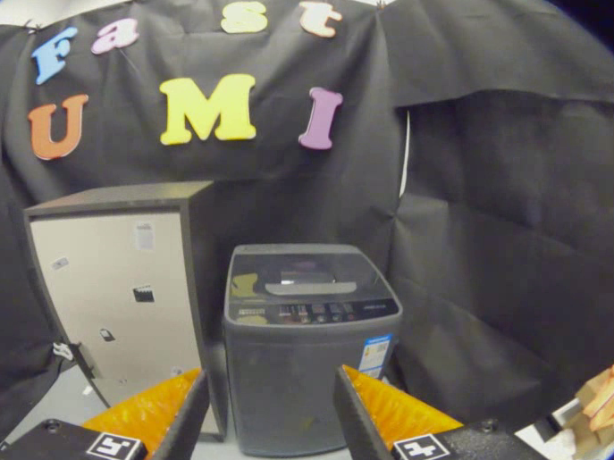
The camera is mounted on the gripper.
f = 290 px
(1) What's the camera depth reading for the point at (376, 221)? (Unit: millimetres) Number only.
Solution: 891
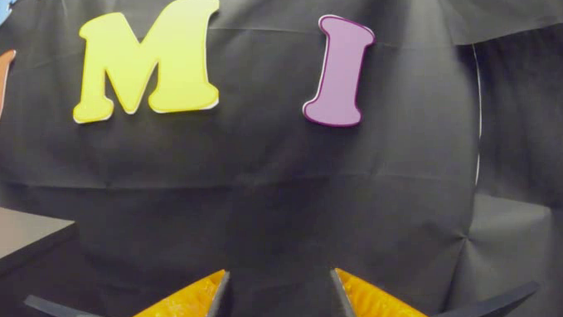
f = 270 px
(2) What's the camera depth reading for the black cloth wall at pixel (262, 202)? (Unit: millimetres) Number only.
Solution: 484
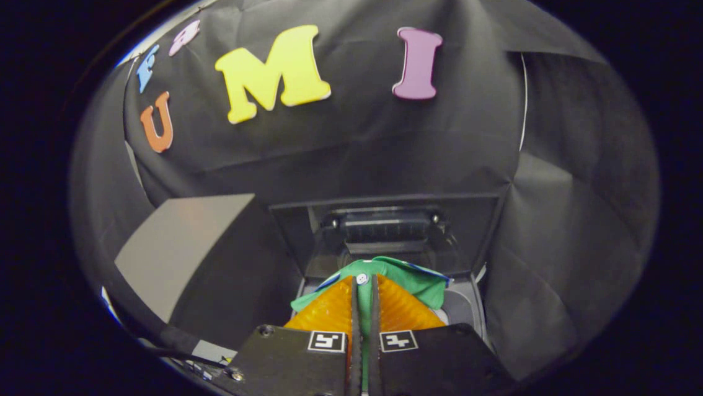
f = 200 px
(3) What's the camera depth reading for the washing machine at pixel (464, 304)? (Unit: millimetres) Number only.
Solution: 269
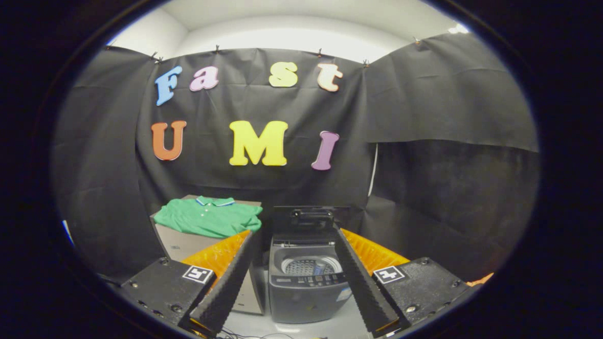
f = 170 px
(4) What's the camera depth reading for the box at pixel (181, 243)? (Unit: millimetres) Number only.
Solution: 385
